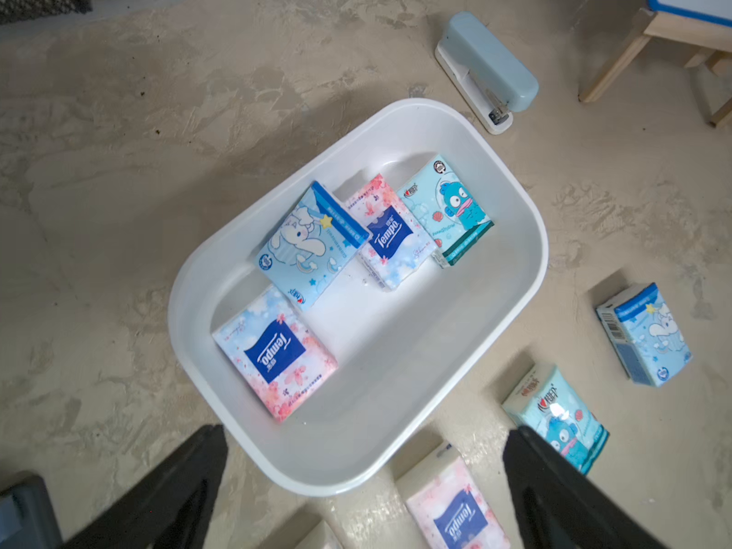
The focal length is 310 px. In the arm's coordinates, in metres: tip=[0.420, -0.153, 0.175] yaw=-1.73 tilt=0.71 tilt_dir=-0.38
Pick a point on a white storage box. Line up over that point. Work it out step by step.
White storage box: at (405, 340)
Spot straight below the gripper: (333, 379)
Error right in the image ≈ 0.060 m
Error up in the image ≈ 0.027 m
Image right, in the arm's axes = (cos(yaw), sin(yaw)) = (cos(-1.73), sin(-1.73)) = (-0.159, -0.987)
Image up, in the arm's axes = (-sin(yaw), cos(yaw)) = (0.987, -0.159)
Move = error right × image right + error up × image up = 0.060 × (-0.159, -0.987) + 0.027 × (0.987, -0.159) = (0.017, -0.064) m
Goal = tip + move = (0.420, -0.153) + (0.017, -0.064) = (0.437, -0.217) m
Length of the move = √(0.017² + (-0.064)²) = 0.066 m
Lined up before the move (within 0.02 m)? 0.066 ≥ 0.02, so no
